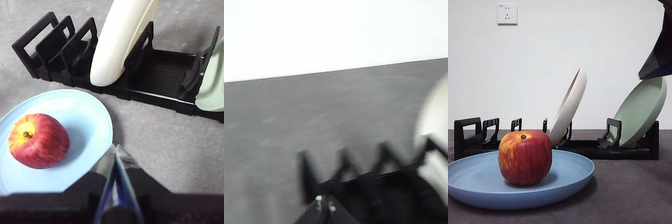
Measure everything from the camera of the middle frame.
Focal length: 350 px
is the camera less than 100 cm away from pixel 281,15
(Y/N)
=> Y
Distance of pixel 265,11 from the lens in cm? Number only.
=> 78.6
Please verify whether the lens is less than 32 cm from pixel 245,136. (Y/N)
=> N
How far does the camera sit from pixel 285,168 in cm? Number only.
=> 52.6
